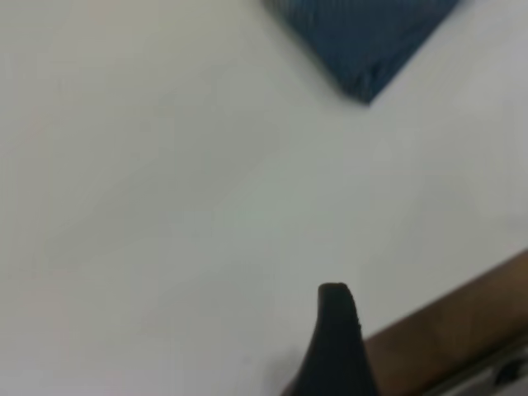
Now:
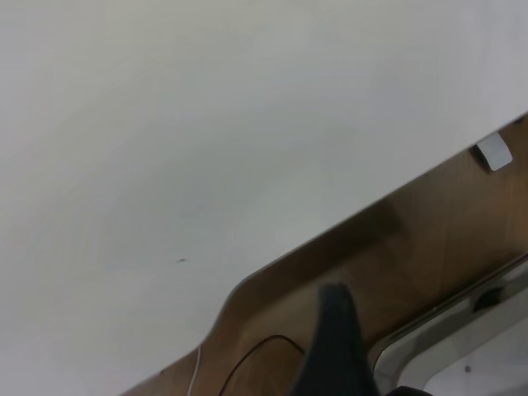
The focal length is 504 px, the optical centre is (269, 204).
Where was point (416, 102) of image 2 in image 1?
[430, 248]
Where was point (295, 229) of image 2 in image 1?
hidden
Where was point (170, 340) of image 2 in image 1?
out of view
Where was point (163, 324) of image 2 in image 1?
out of view
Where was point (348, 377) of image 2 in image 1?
on the gripper
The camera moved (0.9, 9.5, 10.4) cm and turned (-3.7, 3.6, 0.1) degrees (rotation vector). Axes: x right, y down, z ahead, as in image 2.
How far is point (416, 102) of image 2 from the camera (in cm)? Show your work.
In image 1: (430, 248)
Lens distortion: small
With the camera's turn undone = (430, 248) rotated by (3.7, -3.6, -0.1) degrees = (395, 215)
Shift in y = 215 - 102 = 113 px
Pixels from centre = 215 - 204 = 11 px
Depth = (focal length · move down - pixels from centre · move ahead) / shift = (504 · 9.5 - 11 · 10.4) / 113 = (4788 - 114.4) / 113 = 4673.6 / 113 = 41.4 cm
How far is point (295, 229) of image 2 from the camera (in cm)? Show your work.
In image 1: hidden, so can't triangulate
Depth by eye ≈ 39.0 cm
